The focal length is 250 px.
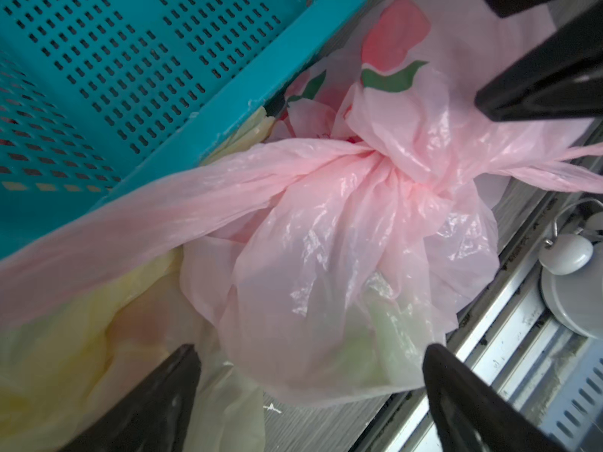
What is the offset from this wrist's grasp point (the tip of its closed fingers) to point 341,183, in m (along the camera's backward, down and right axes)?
(-0.015, -0.066, 0.017)

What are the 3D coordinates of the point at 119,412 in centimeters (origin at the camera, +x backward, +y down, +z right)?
(-6.5, 4.4, -4.6)

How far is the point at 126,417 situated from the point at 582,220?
0.342m

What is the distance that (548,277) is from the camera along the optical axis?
0.218 m

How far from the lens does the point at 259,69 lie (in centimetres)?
12.0

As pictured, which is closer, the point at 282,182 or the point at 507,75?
the point at 507,75

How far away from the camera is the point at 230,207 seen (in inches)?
4.06

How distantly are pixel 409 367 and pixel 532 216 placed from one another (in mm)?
215

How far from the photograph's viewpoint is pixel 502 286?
0.227 metres

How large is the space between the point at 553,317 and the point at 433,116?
0.244 metres

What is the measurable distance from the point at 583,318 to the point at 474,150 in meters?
0.202

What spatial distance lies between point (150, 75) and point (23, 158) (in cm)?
11.2

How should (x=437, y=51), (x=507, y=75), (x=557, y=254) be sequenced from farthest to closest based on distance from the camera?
1. (x=557, y=254)
2. (x=437, y=51)
3. (x=507, y=75)

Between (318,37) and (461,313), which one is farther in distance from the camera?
(461,313)

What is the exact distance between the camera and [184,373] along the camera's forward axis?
0.089 m

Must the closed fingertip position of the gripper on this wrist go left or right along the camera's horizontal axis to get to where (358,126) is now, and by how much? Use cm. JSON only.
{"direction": "right", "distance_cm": 2.4}

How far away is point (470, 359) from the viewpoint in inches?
8.75

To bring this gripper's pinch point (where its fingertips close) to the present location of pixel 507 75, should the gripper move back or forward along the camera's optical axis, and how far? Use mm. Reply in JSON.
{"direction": "back", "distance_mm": 25}

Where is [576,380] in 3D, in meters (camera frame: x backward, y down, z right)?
(-0.222, 0.128, 0.242)

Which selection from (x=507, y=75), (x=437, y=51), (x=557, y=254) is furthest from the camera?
(x=557, y=254)

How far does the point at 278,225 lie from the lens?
0.351 feet

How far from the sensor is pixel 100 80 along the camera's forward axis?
0.210 m

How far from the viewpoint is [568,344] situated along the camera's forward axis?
0.224 m

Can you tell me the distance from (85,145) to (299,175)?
0.620 feet

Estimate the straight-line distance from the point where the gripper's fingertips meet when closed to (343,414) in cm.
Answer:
15.6

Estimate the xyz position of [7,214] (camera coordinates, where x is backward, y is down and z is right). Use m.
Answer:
(-0.113, -0.005, -0.130)

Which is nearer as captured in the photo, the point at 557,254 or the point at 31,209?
the point at 31,209
